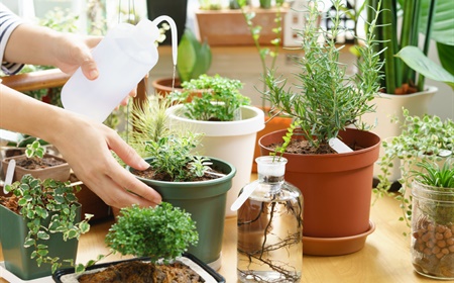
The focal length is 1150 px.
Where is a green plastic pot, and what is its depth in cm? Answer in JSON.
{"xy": [202, 208], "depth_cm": 161.6}
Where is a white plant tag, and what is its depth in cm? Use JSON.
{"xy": [9, 174], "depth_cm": 169.1}
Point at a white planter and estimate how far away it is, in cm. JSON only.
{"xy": [227, 143], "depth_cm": 182.9}
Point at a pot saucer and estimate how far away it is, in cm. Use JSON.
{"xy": [336, 244], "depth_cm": 171.8}
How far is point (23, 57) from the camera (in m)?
1.811
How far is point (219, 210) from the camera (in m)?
1.643
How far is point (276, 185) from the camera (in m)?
1.621
